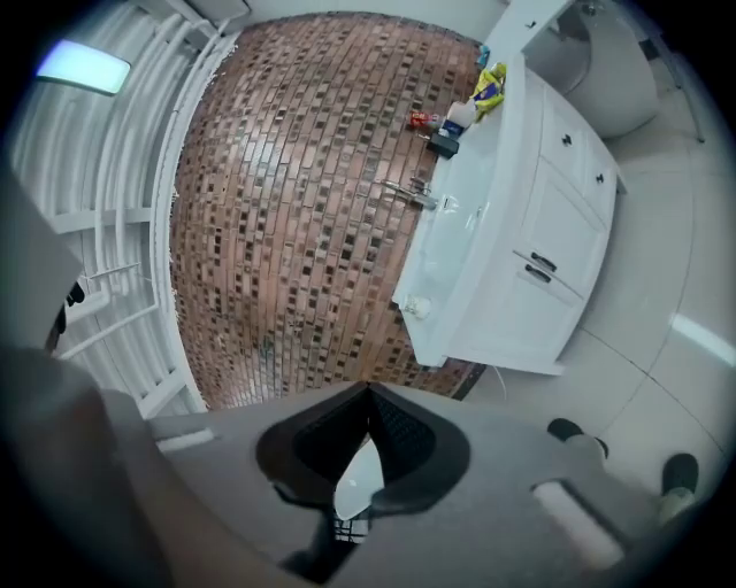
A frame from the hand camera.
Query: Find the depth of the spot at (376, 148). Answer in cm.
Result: 68cm.
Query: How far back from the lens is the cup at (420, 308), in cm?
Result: Its depth is about 55cm.
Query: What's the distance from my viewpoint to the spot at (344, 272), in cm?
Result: Roughly 88cm from the viewpoint.
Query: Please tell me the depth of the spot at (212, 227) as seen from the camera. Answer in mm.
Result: About 798mm.
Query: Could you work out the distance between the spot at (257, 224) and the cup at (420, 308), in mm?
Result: Roughly 903mm.
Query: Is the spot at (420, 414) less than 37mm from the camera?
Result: No
